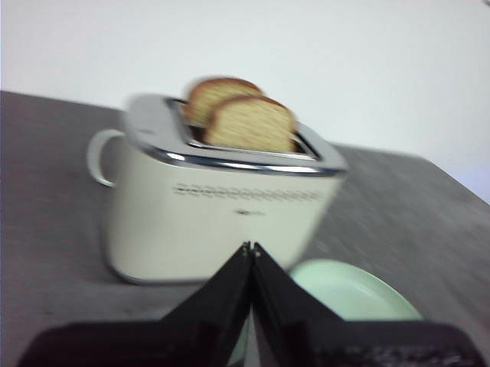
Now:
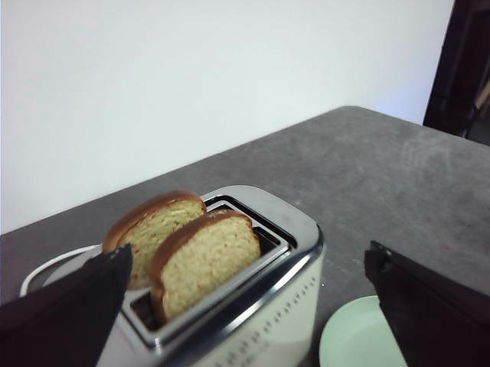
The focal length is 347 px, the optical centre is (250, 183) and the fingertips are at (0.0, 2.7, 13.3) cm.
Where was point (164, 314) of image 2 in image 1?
[204, 139]
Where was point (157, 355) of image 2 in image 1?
[188, 148]
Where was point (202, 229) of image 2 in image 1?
[259, 101]
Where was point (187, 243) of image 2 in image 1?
[245, 103]
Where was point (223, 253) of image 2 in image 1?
[264, 133]
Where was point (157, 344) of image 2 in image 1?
[191, 145]
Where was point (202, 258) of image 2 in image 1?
[249, 124]
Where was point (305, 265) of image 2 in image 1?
[317, 174]
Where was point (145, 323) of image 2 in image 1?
[189, 134]
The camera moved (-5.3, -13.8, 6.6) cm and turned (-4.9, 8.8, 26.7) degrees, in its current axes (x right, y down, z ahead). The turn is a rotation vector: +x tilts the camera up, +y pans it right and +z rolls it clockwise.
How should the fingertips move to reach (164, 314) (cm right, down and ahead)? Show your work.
In image 1: (204, 139)
Lens distortion: small
With the camera's turn undone = (204, 139) rotated by (4.9, -8.8, -26.7) degrees = (126, 147)
Parallax in y = 147 - 314 = -167 px
Pixels from centre = 147 - 183 = -36 px
Depth = (focal length * move down - pixels from centre * move ahead) / parallax = (347 * (-13.8) - (-36) * 6.6) / (-167) = (-4788.6 - (-237.6)) / (-167) = -4551 / (-167) = 27.3 cm
Right of the camera = (x - centre x) * depth / focal length = (164 - 250) * 27.3 / 347 = -6.8 cm
Down from the camera = (y - centre y) * depth / focal length = (314 - 183) * 27.3 / 347 = 10.3 cm
From the fingertips = (right, down, depth) - fingertips = (-6.8, 10.3, 27.3) - (0.0, 2.7, 13.3) = (-6.8, 7.6, 14.0) cm
Would the fingertips close on that exact spot? no
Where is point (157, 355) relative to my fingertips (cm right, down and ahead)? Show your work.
In image 1: (188, 148)
Lens distortion: small
With the camera's turn undone = (188, 148) rotated by (4.9, -8.8, -26.7) degrees = (115, 163)
Parallax in y = 163 - 355 = -192 px
Pixels from centre = 163 - 183 = -20 px
Depth = (focal length * move down - pixels from centre * move ahead) / parallax = (347 * (-13.8) - (-20) * 6.6) / (-192) = (-4788.6 - (-132)) / (-192) = -4656.6 / (-192) = 24.3 cm
Right of the camera = (x - centre x) * depth / focal length = (157 - 250) * 24.3 / 347 = -6.5 cm
Down from the camera = (y - centre y) * depth / focal length = (355 - 183) * 24.3 / 347 = 12.0 cm
From the fingertips = (right, down, depth) - fingertips = (-6.5, 12.0, 24.3) - (0.0, 2.7, 13.3) = (-6.5, 9.3, 11.0) cm
Would the fingertips close on that exact spot? no
